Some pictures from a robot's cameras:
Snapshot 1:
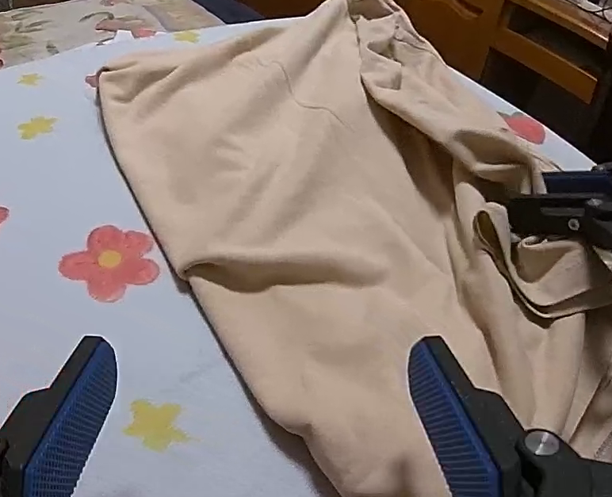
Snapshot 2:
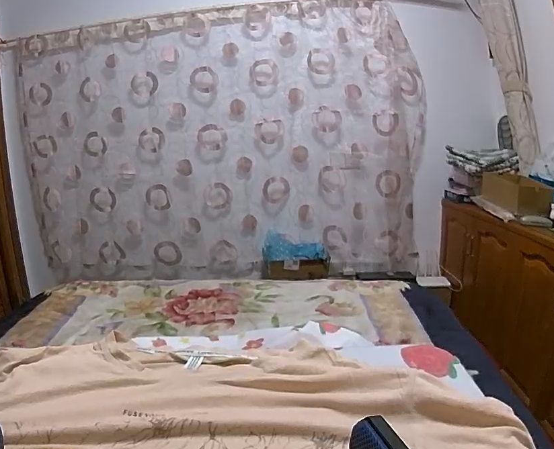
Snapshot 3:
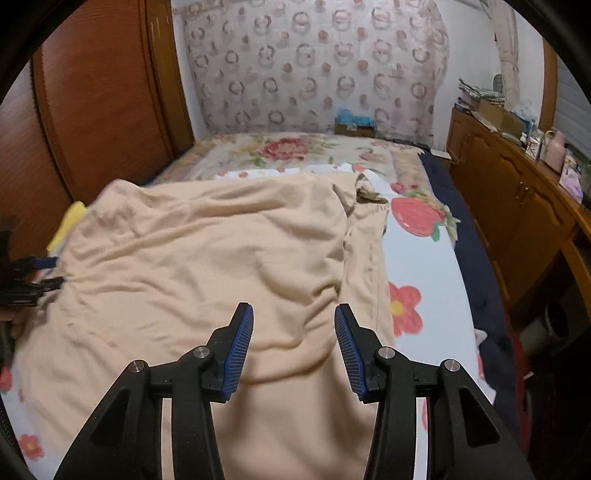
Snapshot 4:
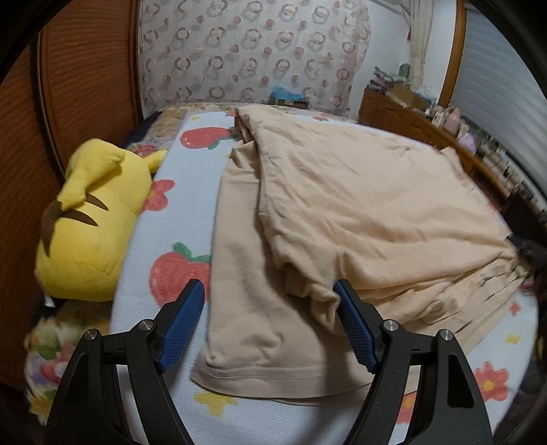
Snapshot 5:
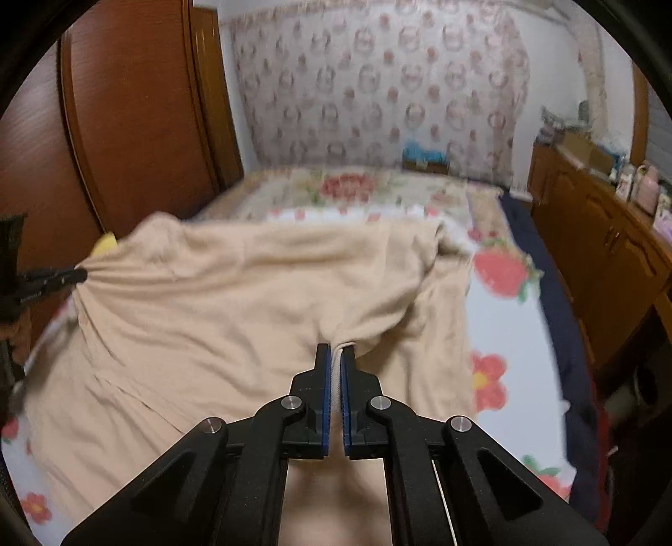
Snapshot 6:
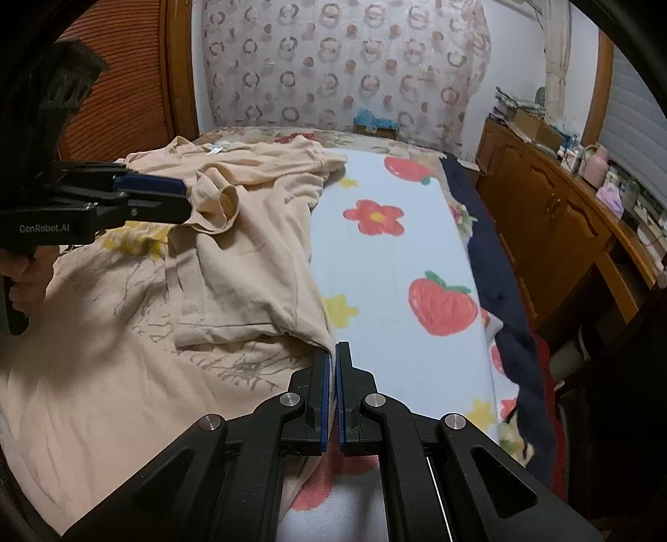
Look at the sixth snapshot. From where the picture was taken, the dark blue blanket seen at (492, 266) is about 587 millimeters away.
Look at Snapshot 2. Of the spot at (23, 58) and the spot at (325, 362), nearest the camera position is the spot at (325, 362).
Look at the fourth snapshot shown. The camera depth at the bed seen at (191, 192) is 182 millimeters.
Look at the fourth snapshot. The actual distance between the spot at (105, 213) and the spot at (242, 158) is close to 290 millimeters.
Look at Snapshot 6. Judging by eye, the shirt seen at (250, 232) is 164 millimeters from the camera.
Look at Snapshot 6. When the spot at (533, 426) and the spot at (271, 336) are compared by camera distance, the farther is the spot at (533, 426).
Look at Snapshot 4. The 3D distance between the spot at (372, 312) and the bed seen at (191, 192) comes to 169 millimeters.
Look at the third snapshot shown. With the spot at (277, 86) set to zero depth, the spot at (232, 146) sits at -388 millimeters.
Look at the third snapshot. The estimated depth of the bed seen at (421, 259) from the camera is 214 millimeters.
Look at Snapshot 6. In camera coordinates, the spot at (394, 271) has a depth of 175 millimeters.
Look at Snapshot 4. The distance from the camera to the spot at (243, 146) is 218 millimeters.
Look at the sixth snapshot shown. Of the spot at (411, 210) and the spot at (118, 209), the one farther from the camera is the spot at (411, 210).
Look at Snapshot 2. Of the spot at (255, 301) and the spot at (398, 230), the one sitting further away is the spot at (398, 230).
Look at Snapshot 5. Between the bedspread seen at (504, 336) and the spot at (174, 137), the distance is 1326 millimeters.
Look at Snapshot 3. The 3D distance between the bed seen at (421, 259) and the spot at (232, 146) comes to 1234 millimeters.
